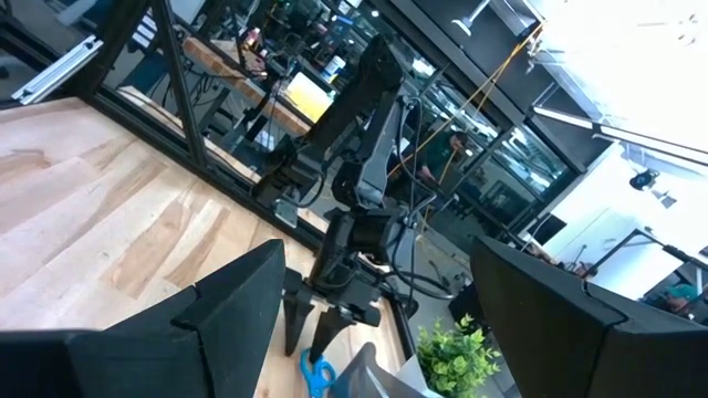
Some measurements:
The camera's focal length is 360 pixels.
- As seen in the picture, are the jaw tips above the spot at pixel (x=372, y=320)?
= yes
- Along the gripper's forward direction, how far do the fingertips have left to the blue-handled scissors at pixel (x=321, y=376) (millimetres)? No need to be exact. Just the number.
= 266
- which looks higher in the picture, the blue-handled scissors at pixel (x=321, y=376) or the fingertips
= the fingertips
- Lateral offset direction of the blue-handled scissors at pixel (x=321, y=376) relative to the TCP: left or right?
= left
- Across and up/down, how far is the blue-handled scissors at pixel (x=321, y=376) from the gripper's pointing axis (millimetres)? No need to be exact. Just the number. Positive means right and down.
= (-52, 336)
